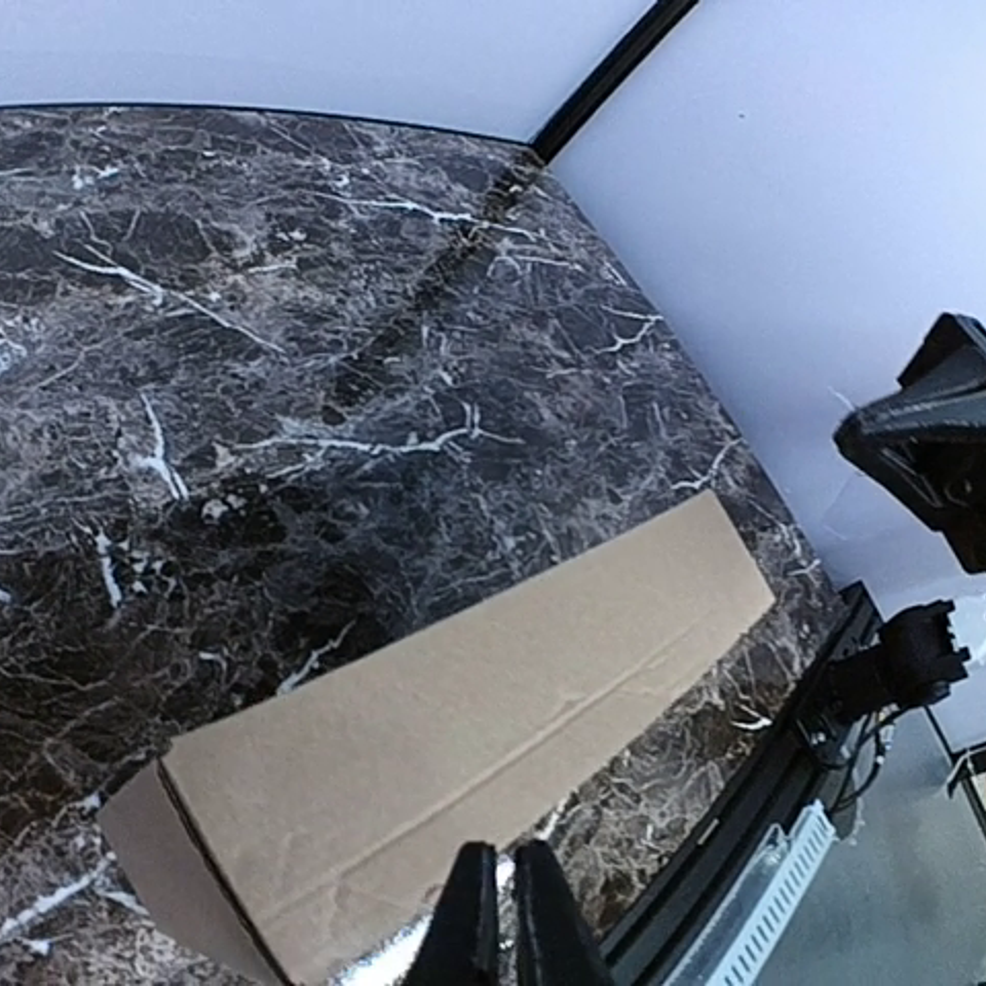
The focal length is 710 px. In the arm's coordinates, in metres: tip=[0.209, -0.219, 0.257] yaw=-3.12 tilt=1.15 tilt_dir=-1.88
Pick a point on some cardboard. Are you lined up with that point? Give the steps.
Cardboard: at (302, 822)
Going straight down, the gripper lands at: (333, 887)
Error right in the image: about -0.008 m
Error up in the image: about 0.014 m
Image right, in the arm's axes = (cos(yaw), sin(yaw)) = (cos(-3.12), sin(-3.12)) = (-1.000, -0.022)
Image up, in the arm's axes = (-sin(yaw), cos(yaw)) = (0.022, -1.000)
Move = error right * image right + error up * image up = -0.008 * (-1.000, -0.022) + 0.014 * (0.022, -1.000) = (0.008, -0.014) m
Target = tip + move = (0.209, -0.219) + (0.008, -0.014) = (0.217, -0.233) m
Length of the move = sqrt(0.008^2 + (-0.014)^2) = 0.016 m
Lined up (within 0.02 m)? 0.016 < 0.02, so yes
